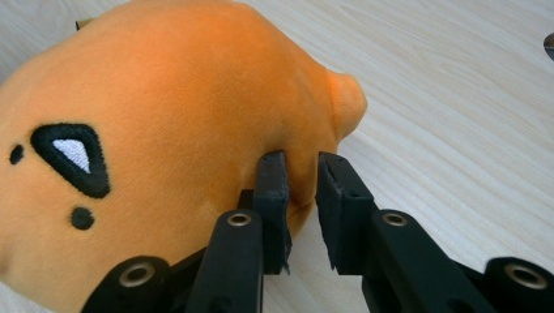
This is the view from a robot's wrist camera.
### Assess if pixel x=546, y=205 is at a larger distance from the camera than pixel x=259, y=209.
yes

### Which of the two, pixel x=34, y=133 or pixel x=325, y=64, is further from the camera? Tell me briefly.
Pixel x=325, y=64 is farther.

### How distant is pixel x=241, y=134 from pixel x=34, y=133? Tell me briefly.
They're about 5.4 centimeters apart.

### Distance of pixel x=298, y=274 from the lens? Tell me briefly.
Maybe 15.1 centimeters.

